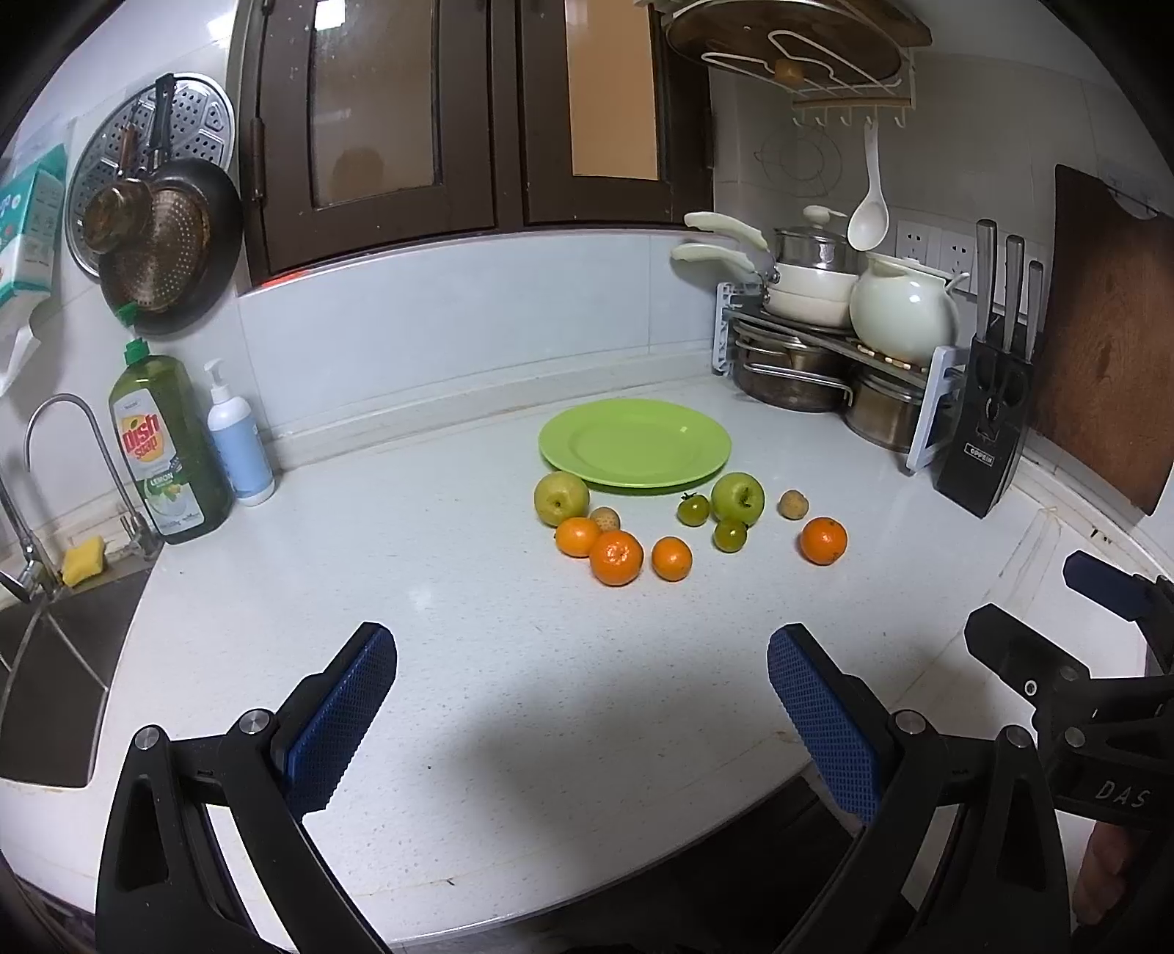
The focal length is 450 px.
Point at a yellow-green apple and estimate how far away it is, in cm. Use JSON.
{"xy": [560, 497], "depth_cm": 38.6}
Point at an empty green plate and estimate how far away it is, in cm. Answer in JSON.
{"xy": [634, 444], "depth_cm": 53.0}
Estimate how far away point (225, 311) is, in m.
0.400
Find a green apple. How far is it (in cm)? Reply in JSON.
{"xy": [737, 497], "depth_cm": 37.4}
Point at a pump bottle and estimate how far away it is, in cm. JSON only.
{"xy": [235, 439], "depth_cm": 40.6}
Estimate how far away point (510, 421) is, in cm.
60.8
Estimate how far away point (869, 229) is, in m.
0.462
